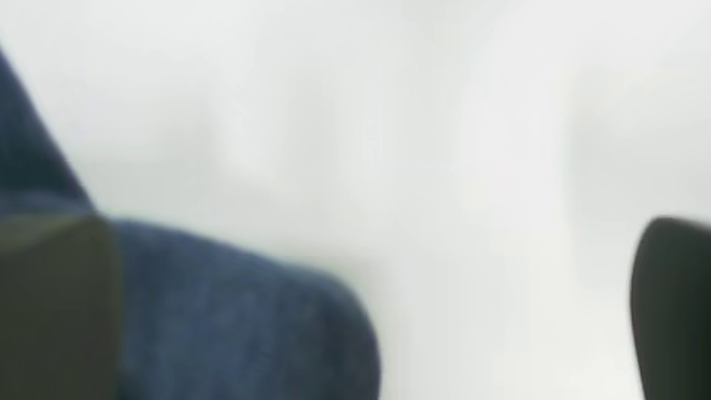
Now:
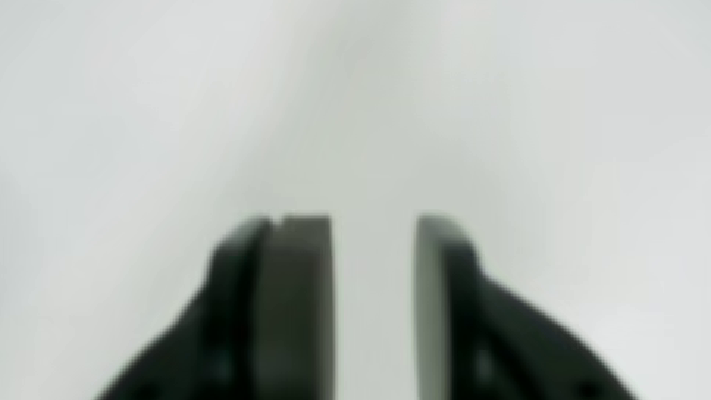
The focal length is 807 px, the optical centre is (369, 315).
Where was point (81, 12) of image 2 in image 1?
out of view
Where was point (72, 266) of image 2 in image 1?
out of view
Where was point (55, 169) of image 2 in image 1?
out of view
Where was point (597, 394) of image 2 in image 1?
on the gripper
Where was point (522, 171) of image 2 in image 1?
out of view
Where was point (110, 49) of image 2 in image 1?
out of view
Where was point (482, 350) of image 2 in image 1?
on the gripper
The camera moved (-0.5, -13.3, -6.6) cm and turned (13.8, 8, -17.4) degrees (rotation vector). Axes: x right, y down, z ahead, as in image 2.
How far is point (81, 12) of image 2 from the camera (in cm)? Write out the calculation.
Same point in image 1: out of view, so can't triangulate
Depth ≈ 29.3 cm
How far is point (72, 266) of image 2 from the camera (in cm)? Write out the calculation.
Same point in image 1: out of view, so can't triangulate
Depth ≈ 27.7 cm
